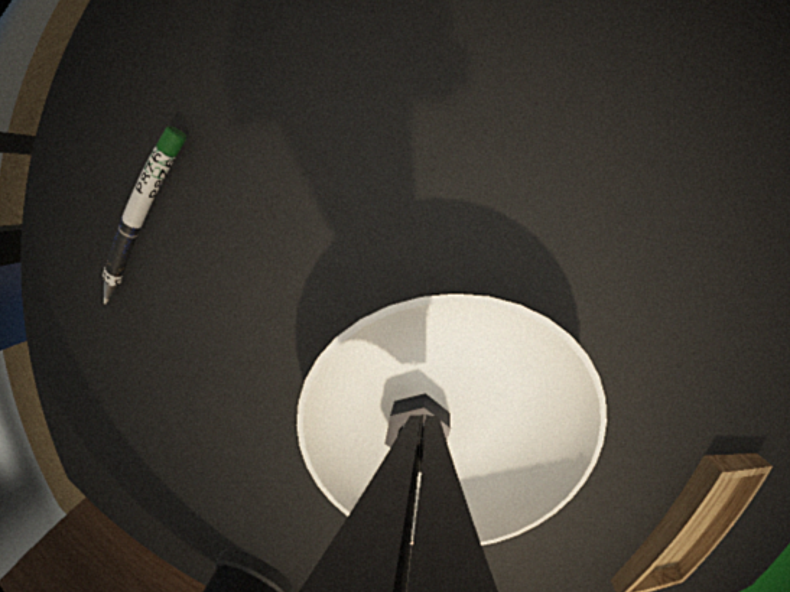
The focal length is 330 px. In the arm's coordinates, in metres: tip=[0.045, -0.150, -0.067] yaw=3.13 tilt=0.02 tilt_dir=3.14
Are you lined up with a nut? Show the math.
Nut: at (415, 407)
Where the gripper would land: (426, 412)
Offset right in the picture ≈ -0.006 m
Offset up in the picture ≈ 0.002 m
Picture right, in the arm's axes = (cos(yaw), sin(yaw)) = (cos(3.13), sin(3.13)) = (-1.000, 0.012)
Picture up, in the arm's axes = (-sin(yaw), cos(yaw)) = (-0.012, -1.000)
Move = offset right × picture right + offset up × picture up = -0.006 × (-1.000, 0.012) + 0.002 × (-0.012, -1.000) = (0.006, -0.002) m
Target = tip + move = (0.045, -0.150) + (0.006, -0.002) = (0.051, -0.152) m
Length of the move = √(0.006² + (-0.002)²) = 0.006 m
Lined up (within 0.02 m)? 0.006 < 0.02, so yes
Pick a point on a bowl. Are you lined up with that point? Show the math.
Bowl: at (490, 397)
Where the gripper would land: (426, 412)
Offset right in the picture ≈ 0.034 m
Offset up in the picture ≈ -0.001 m
Picture right, in the arm's axes = (cos(yaw), sin(yaw)) = (cos(3.13), sin(3.13)) = (-1.000, 0.012)
Picture up, in the arm's axes = (-sin(yaw), cos(yaw)) = (-0.012, -1.000)
Move = offset right × picture right + offset up × picture up = 0.034 × (-1.000, 0.012) + (-0.001) × (-0.012, -1.000) = (-0.034, 0.001) m
Target = tip + move = (0.045, -0.150) + (-0.034, 0.001) = (0.011, -0.149) m
Length of the move = √((-0.034)² + 0.001²) = 0.034 m
Lined up (within 0.02 m)? 0.034 ≥ 0.02, so no
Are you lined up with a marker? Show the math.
Marker: at (140, 207)
Where the gripper would land: (426, 412)
Offset right in the picture ≈ -0.191 m
Offset up in the picture ≈ 0.119 m
Picture right, in the arm's axes = (cos(yaw), sin(yaw)) = (cos(3.13), sin(3.13)) = (-1.000, 0.012)
Picture up, in the arm's axes = (-sin(yaw), cos(yaw)) = (-0.012, -1.000)
Move = offset right × picture right + offset up × picture up = -0.191 × (-1.000, 0.012) + 0.119 × (-0.012, -1.000) = (0.190, -0.121) m
Target = tip + move = (0.045, -0.150) + (0.190, -0.121) = (0.235, -0.271) m
Length of the move = √(0.190² + (-0.121)²) = 0.225 m
Lined up (within 0.02 m)? 0.225 ≥ 0.02, so no
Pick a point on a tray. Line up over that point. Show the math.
Tray: at (702, 527)
Where the gripper would land: (426, 412)
Offset right in the picture ≈ 0.294 m
Offset up in the picture ≈ -0.200 m
Picture right, in the arm's axes = (cos(yaw), sin(yaw)) = (cos(3.13), sin(3.13)) = (-1.000, 0.012)
Picture up, in the arm's axes = (-sin(yaw), cos(yaw)) = (-0.012, -1.000)
Move = offset right × picture right + offset up × picture up = 0.294 × (-1.000, 0.012) + (-0.200) × (-0.012, -1.000) = (-0.292, 0.204) m
Target = tip + move = (0.045, -0.150) + (-0.292, 0.204) = (-0.247, 0.054) m
Length of the move = √((-0.292)² + 0.204²) = 0.356 m
Lined up already (within 0.02 m)? 0.356 ≥ 0.02, so no
